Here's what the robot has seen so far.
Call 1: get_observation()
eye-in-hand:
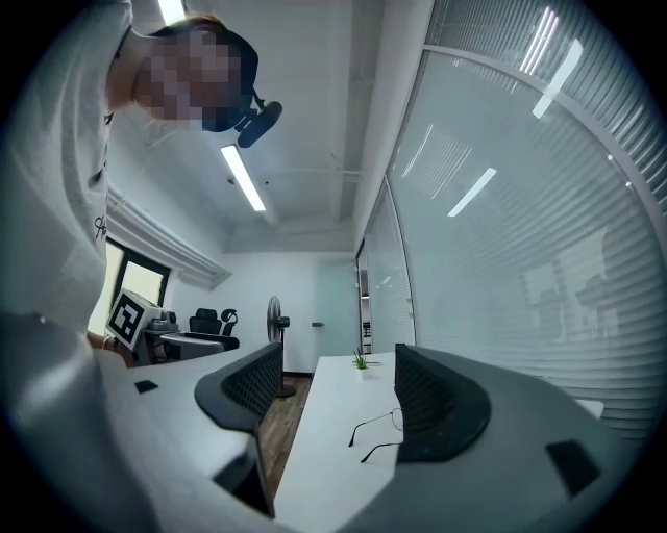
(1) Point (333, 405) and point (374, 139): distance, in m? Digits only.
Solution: 2.33
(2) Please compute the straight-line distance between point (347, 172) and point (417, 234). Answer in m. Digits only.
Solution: 1.69
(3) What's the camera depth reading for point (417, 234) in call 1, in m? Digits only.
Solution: 0.91
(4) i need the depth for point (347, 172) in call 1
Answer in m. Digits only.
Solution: 2.08
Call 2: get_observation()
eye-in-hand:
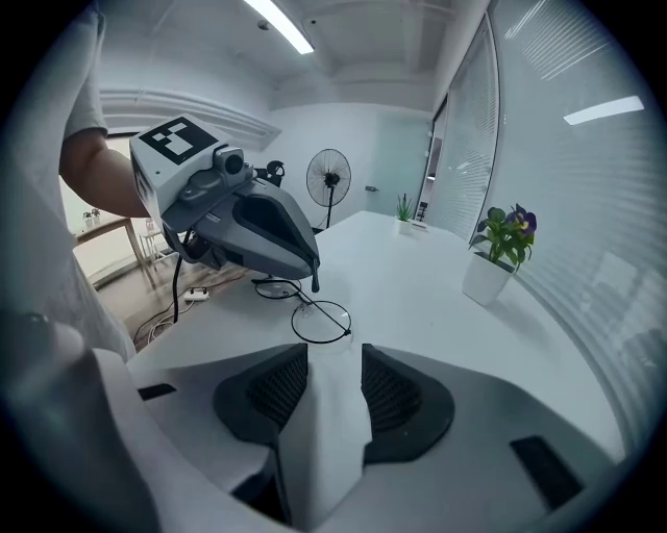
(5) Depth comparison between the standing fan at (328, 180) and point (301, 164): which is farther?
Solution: point (301, 164)
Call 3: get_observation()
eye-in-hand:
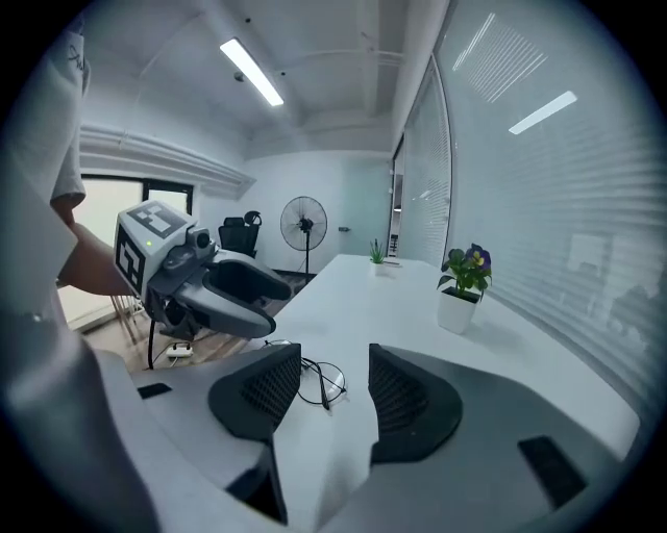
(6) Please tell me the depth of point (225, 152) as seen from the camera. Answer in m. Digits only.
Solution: 2.33
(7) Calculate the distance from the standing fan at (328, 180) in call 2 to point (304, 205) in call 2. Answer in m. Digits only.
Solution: 1.11
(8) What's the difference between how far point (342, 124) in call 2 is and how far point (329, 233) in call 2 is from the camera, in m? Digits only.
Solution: 1.74
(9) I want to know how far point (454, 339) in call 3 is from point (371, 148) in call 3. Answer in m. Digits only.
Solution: 3.24
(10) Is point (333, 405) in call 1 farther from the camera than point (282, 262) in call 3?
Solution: No
